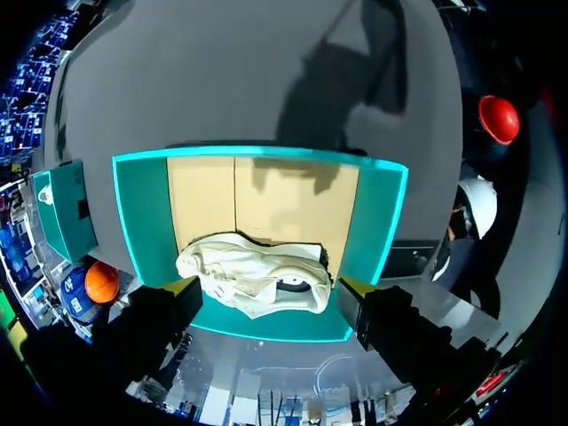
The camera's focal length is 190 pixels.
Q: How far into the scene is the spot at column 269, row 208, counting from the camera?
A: Approximately 0.332 meters
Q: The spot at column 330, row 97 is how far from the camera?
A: Approximately 0.262 meters
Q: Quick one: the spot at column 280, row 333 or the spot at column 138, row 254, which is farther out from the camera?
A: The spot at column 280, row 333
